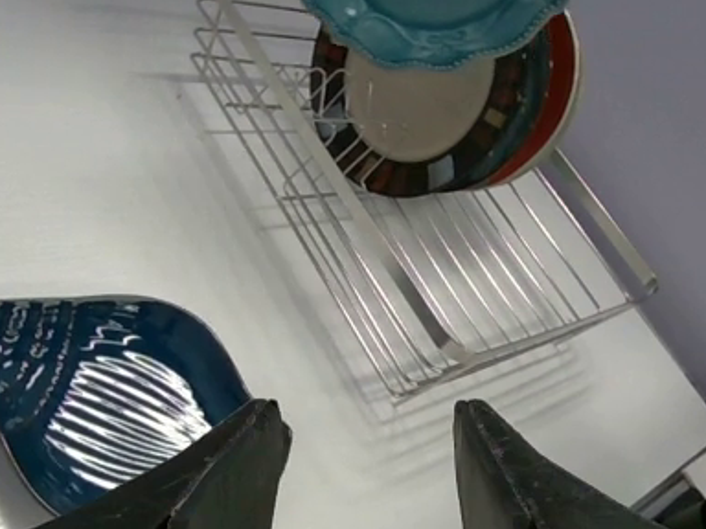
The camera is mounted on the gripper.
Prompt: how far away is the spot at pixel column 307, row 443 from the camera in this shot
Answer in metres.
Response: Around 0.49 metres.

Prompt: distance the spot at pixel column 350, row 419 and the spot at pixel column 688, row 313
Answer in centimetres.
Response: 52 centimetres or so.

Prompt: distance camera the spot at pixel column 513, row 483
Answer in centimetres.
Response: Maybe 9 centimetres.

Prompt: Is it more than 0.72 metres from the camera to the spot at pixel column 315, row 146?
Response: No.

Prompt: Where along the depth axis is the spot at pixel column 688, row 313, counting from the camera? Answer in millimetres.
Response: About 834 millimetres.

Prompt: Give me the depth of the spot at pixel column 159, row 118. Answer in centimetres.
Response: Around 62 centimetres.

